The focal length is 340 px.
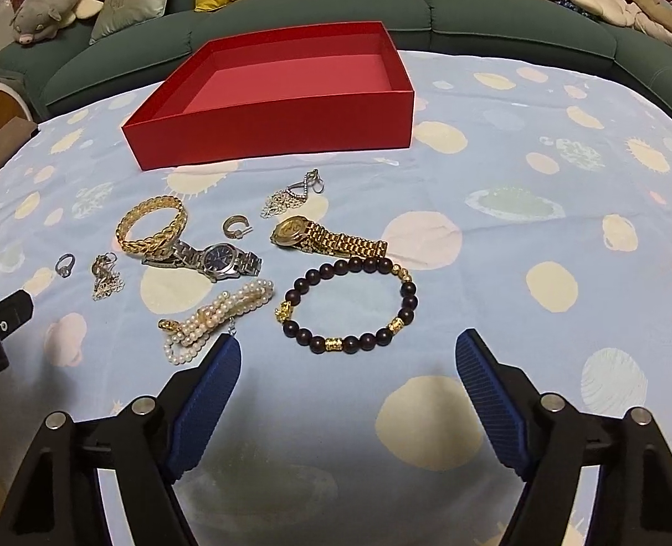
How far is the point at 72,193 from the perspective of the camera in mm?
266

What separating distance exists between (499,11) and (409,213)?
3.146 feet

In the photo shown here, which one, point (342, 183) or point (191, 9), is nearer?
point (342, 183)

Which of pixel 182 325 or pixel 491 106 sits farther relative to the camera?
pixel 491 106

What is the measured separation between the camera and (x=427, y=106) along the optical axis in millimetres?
290

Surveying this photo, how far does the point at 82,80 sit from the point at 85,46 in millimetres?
406

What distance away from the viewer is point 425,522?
0.11 m

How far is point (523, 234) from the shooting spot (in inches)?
7.54

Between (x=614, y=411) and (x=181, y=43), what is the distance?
116.5cm

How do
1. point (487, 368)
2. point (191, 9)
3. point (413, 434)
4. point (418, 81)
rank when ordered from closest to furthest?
point (487, 368) < point (413, 434) < point (418, 81) < point (191, 9)

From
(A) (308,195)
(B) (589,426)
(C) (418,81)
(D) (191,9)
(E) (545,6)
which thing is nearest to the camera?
(B) (589,426)

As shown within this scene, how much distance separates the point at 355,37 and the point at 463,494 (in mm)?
471

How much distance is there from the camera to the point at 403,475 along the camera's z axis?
0.12 meters

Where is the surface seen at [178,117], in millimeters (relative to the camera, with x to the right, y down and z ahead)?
(-123, -117, 224)

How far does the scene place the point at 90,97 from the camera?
2.744 feet

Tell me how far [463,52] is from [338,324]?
0.96 meters

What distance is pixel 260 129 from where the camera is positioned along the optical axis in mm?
237

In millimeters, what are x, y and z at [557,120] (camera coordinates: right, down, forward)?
(229, -151, 271)

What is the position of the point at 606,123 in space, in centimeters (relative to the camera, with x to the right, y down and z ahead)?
(31.0, -16.2, 27.0)

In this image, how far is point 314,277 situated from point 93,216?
213 mm

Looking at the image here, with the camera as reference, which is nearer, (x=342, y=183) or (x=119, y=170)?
(x=342, y=183)

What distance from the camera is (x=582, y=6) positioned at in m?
0.70

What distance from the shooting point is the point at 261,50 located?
1.242 ft
